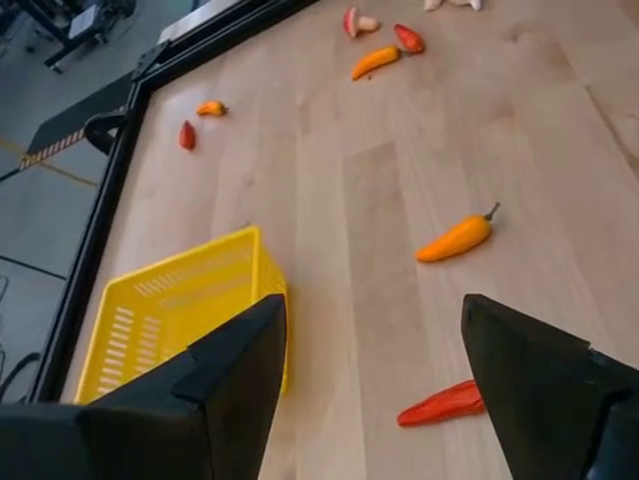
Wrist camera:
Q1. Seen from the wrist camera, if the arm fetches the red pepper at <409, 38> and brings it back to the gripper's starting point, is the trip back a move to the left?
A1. yes

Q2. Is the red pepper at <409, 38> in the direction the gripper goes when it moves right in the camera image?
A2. yes

